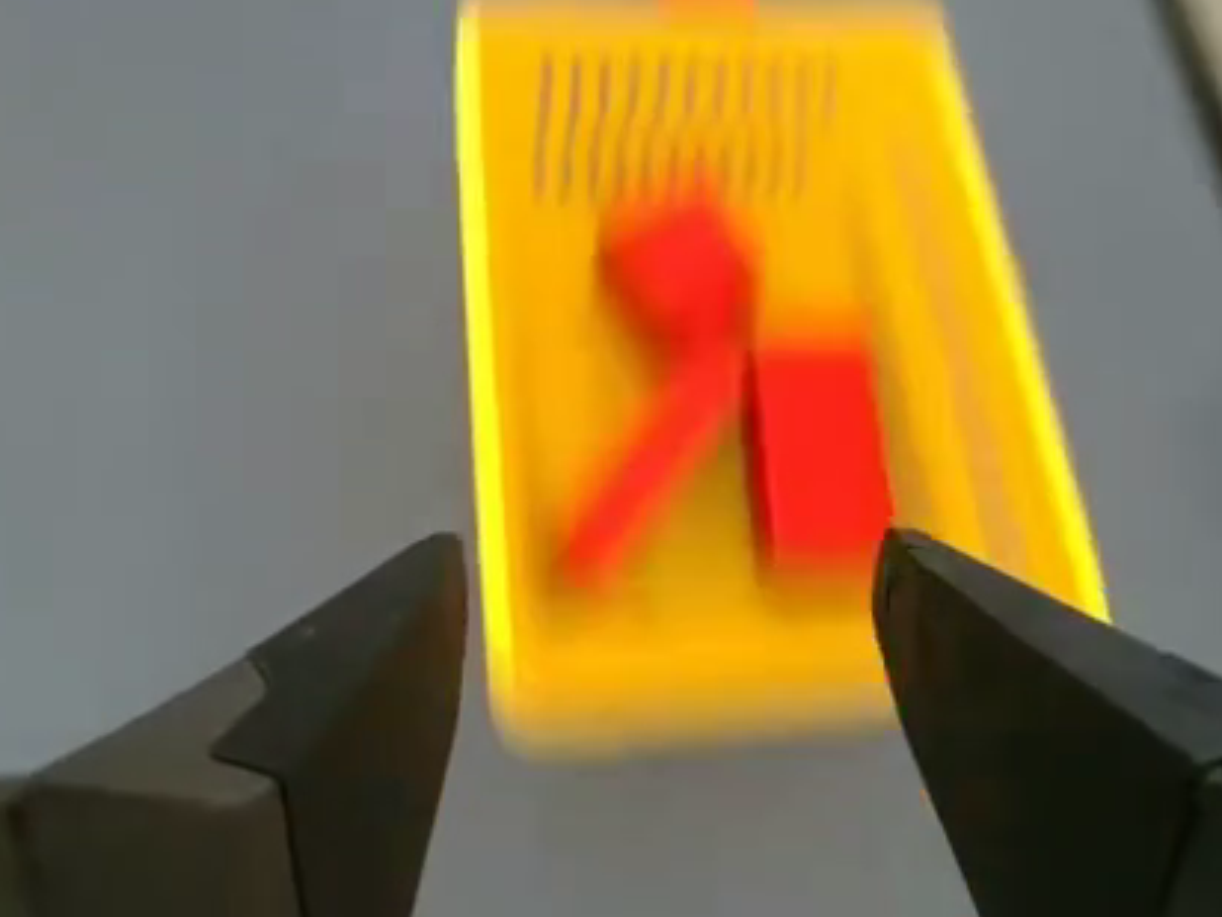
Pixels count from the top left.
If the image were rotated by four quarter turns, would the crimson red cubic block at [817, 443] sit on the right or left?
right

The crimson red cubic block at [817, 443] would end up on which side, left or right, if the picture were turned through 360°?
right

